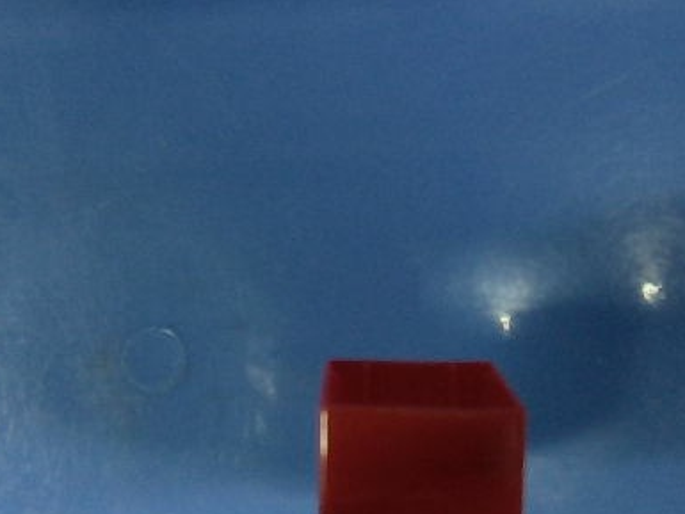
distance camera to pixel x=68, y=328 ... 7.9 in
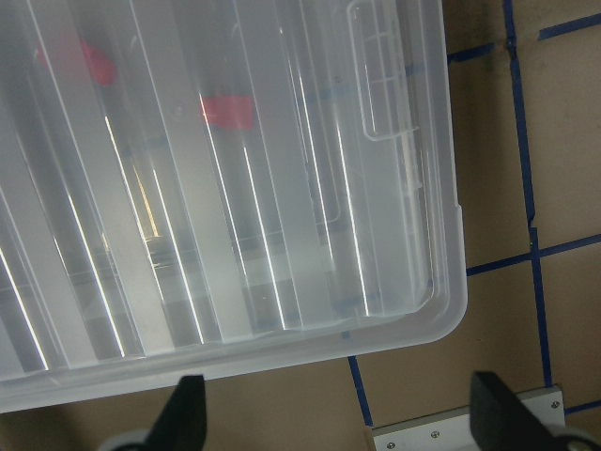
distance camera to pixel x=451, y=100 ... 17.9 in
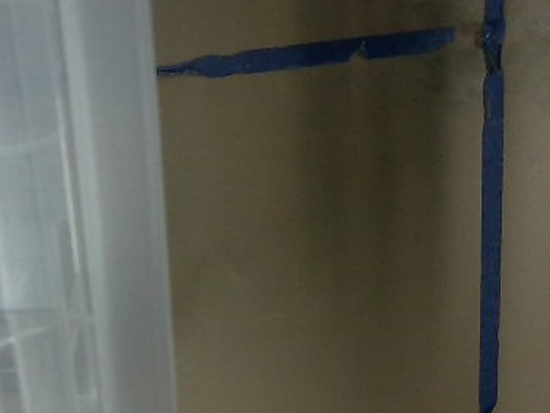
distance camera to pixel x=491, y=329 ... 13.7 in
